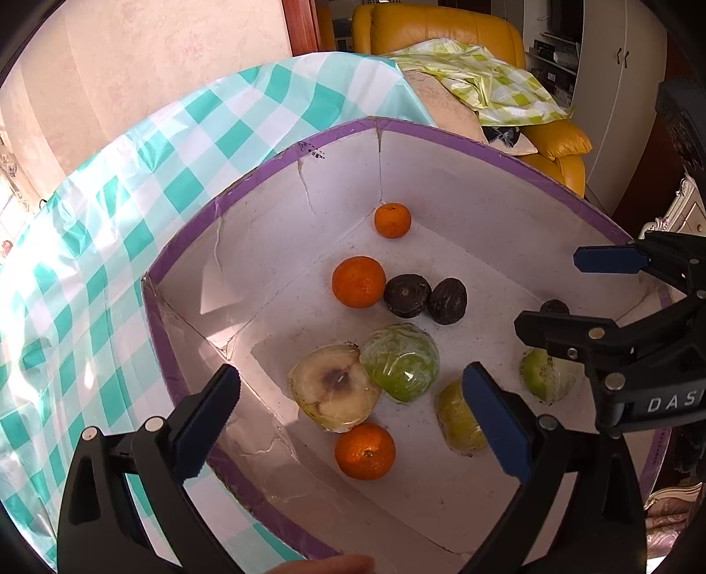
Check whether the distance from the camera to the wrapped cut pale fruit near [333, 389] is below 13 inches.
yes
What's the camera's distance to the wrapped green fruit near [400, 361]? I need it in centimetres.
16.5 centimetres
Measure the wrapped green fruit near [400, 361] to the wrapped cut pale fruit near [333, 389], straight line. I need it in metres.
0.048 metres
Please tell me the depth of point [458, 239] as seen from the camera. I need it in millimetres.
263 millimetres
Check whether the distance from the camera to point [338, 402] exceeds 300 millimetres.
no
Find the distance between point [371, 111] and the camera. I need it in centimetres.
23.4 centimetres
